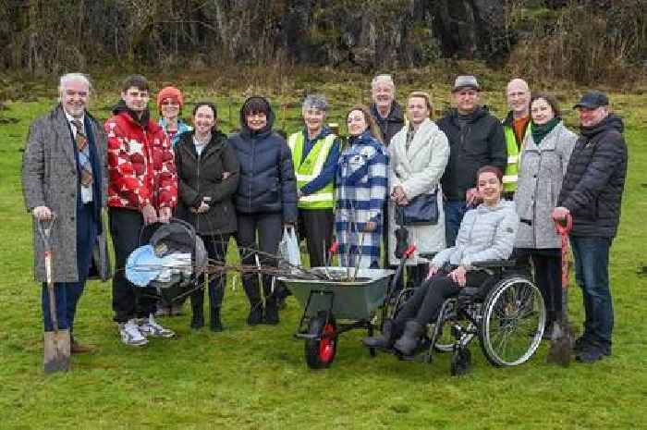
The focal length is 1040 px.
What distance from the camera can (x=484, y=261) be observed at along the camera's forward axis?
6.23 meters

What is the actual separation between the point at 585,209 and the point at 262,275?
2.43 m

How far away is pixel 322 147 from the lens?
294 inches

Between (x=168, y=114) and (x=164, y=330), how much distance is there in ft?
5.53

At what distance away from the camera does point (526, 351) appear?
21.4 ft

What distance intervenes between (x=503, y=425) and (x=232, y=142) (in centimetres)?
303

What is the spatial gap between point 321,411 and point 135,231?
2037mm

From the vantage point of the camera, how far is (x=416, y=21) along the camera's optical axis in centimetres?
2605

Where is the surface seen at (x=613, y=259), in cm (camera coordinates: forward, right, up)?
(1042, 291, -45)

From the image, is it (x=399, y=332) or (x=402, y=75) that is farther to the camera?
(x=402, y=75)

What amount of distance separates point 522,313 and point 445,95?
15.0 m

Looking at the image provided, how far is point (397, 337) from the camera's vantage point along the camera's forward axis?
6.06 metres

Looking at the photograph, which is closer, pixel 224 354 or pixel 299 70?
pixel 224 354

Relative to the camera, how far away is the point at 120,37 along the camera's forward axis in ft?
81.7

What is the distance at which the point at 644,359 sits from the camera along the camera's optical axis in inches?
261

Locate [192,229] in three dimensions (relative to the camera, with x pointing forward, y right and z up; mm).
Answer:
(6586, -831, -94)

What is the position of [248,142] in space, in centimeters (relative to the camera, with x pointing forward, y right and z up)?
(736, -54, 51)

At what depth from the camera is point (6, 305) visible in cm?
827

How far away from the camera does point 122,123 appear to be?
6754 mm

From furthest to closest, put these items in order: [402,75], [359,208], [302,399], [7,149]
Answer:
[402,75] > [7,149] > [359,208] > [302,399]

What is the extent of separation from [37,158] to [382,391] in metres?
2.46

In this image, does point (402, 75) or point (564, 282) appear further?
point (402, 75)

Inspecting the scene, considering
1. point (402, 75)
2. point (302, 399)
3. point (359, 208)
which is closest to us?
point (302, 399)
